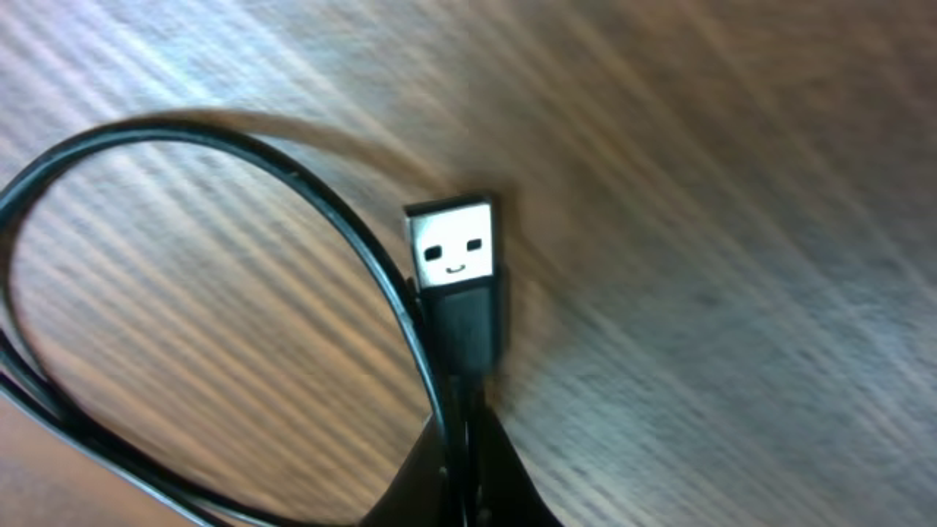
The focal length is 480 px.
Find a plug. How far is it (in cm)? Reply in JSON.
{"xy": [450, 224], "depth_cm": 6.9}
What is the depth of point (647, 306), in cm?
8.1
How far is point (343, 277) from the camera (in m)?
0.09
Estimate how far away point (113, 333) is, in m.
0.10
